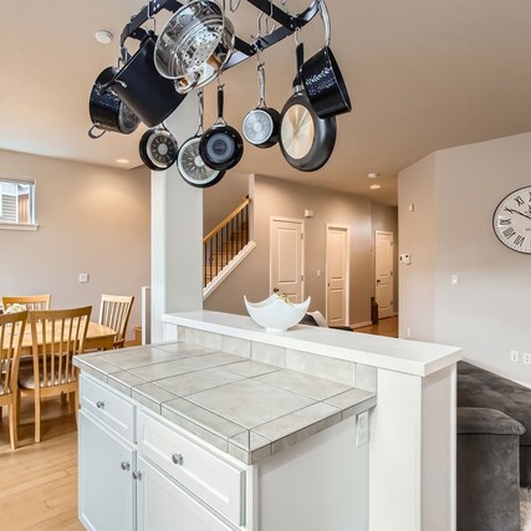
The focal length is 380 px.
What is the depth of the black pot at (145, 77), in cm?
140.7
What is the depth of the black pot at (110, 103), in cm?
184.4
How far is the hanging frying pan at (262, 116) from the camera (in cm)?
167.0
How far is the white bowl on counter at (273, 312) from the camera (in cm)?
174.4
